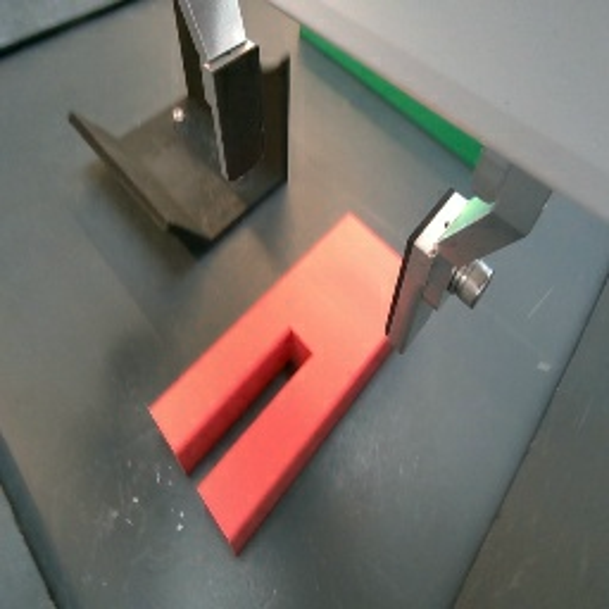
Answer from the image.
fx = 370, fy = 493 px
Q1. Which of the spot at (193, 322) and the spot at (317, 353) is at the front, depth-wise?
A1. The spot at (317, 353).

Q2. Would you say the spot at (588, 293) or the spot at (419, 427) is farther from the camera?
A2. The spot at (588, 293).

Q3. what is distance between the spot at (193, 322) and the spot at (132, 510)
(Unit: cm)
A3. Roughly 9 cm.

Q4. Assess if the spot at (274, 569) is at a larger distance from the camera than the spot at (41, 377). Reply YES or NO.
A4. NO.

